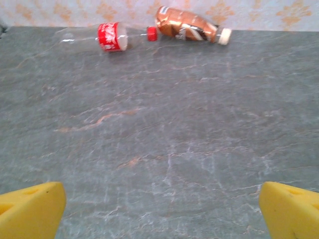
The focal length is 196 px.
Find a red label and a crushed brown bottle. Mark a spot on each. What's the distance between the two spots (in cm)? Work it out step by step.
Red label: at (107, 37), depth ≈ 42.4 cm
Crushed brown bottle: at (189, 25), depth ≈ 40.6 cm
Offset across the image ≈ 17.8 cm
Depth offset = 42.4 - 40.6 = 1.8 cm
Distance = sqrt(offset across the image^2 + depth offset^2) = sqrt(17.8^2 + 1.8^2) = 17.9 cm
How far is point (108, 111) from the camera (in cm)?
39.0
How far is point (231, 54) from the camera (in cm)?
40.9
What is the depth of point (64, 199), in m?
0.09
